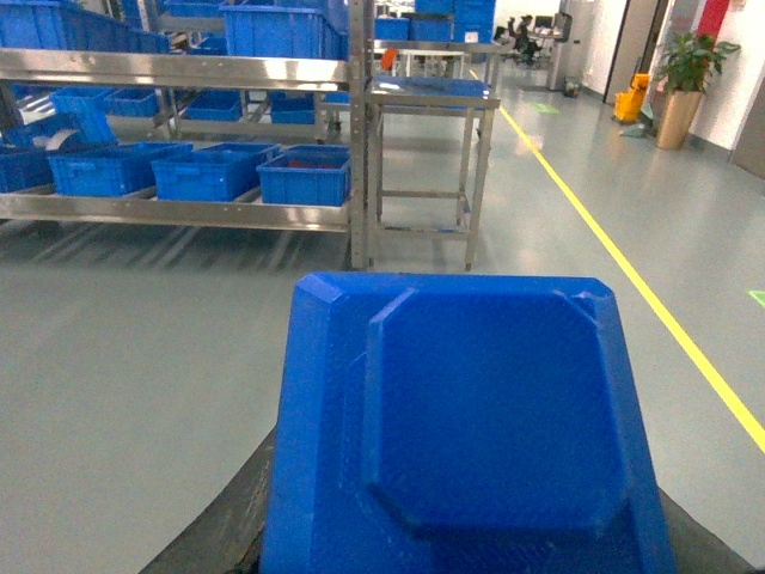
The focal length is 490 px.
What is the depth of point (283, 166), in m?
2.288
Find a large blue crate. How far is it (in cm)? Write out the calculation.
Location: (258, 30)
Edges: (227, 27), (326, 30)
Size in pixels = sqrt((326 - 227)^2 + (30 - 27)^2) = 99 px
Real size ≈ 34.0 cm
Distance from the camera = focal length * real size / size in pixels = 490 * 34.0 / 99 = 168.3 cm
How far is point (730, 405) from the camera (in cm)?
157.6
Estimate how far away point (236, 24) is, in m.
1.660
